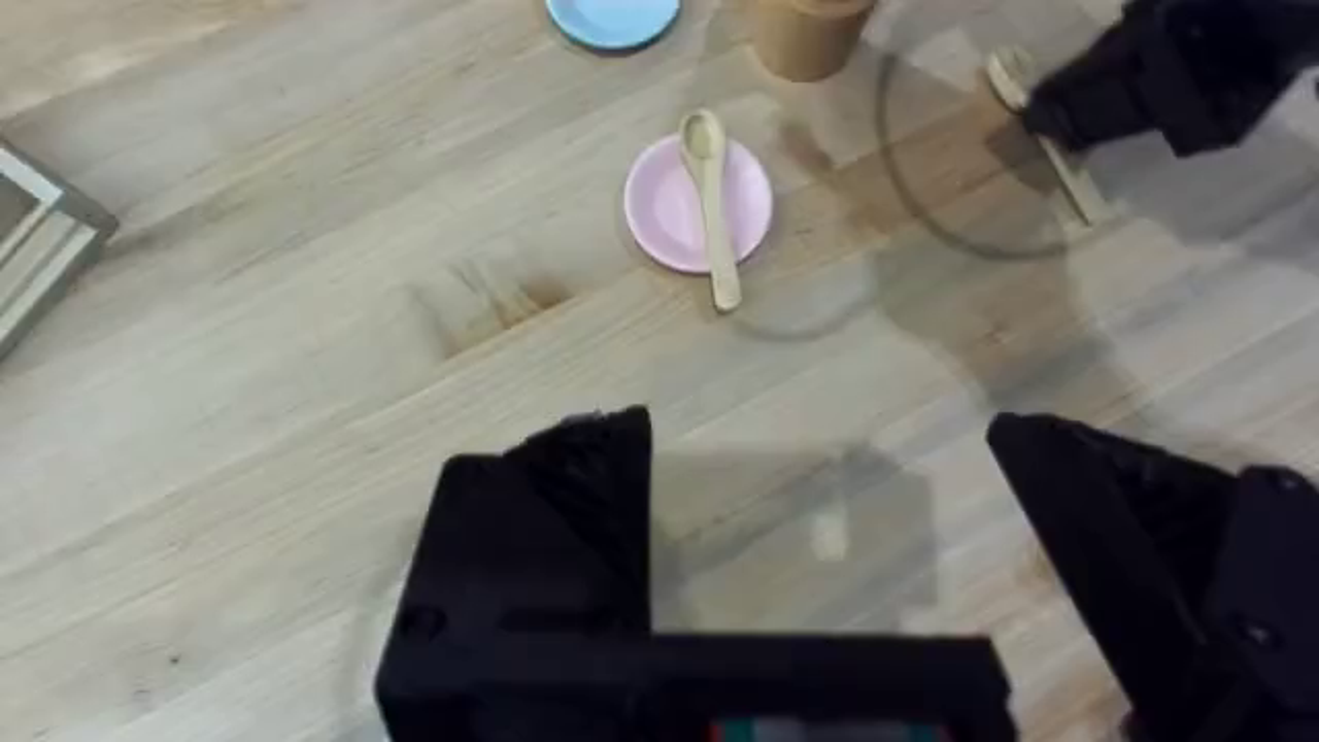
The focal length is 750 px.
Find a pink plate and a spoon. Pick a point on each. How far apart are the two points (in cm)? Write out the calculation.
Pink plate: at (662, 203), depth ~ 40.7 cm
Spoon: at (703, 137), depth ~ 40.3 cm
Gap in the image plane ~ 4.1 cm
Depth gap = 40.7 - 40.3 = 0.4 cm
Distance = sqrt(gap in the image plane**2 + depth gap**2) = sqrt(4.1**2 + 0.4**2) = 4.1 cm
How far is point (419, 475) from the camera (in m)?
0.382
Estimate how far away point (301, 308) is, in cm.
39.6
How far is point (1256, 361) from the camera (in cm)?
40.8
